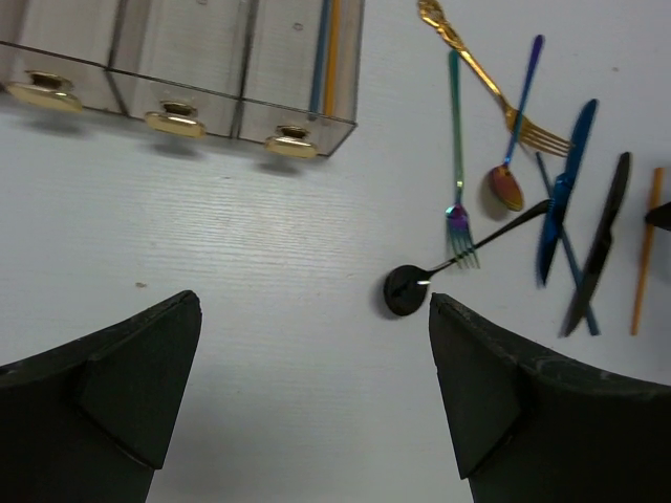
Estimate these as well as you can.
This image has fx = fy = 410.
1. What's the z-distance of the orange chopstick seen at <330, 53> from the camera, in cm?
35.1 centimetres
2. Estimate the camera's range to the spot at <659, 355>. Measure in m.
0.417 metres
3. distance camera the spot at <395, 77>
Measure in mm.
371 millimetres
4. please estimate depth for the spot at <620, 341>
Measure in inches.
15.9 inches
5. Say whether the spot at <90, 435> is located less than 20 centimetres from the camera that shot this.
yep
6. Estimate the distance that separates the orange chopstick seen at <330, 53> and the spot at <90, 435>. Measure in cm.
34.4 centimetres
